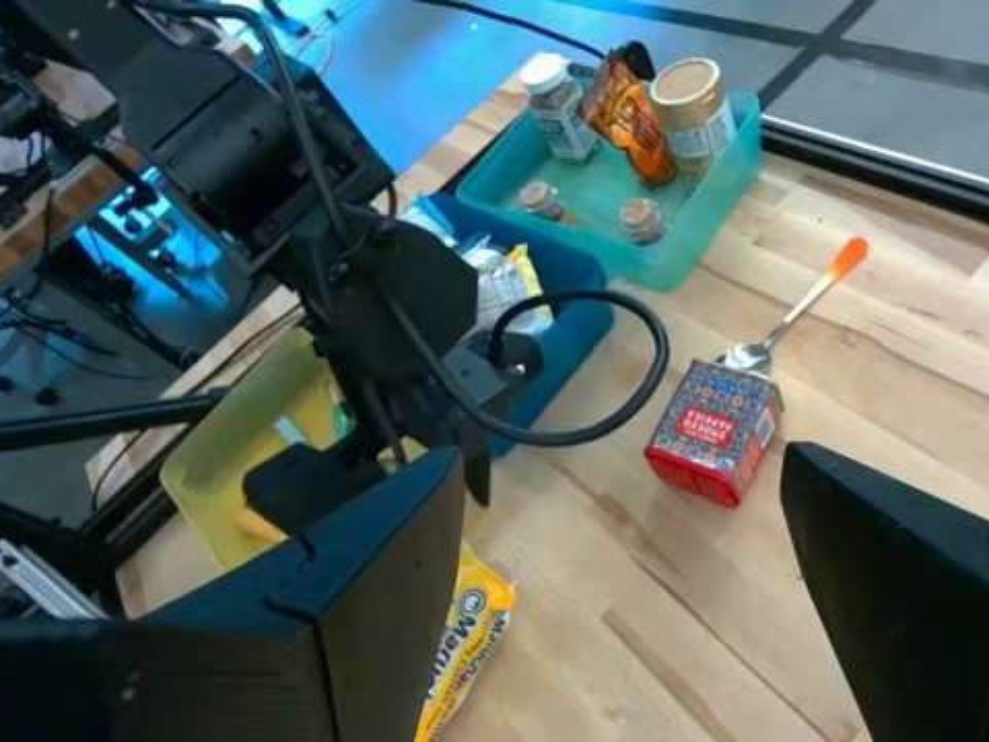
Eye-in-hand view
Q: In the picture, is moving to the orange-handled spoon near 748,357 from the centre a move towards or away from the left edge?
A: away from
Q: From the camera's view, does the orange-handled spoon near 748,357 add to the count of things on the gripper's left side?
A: no
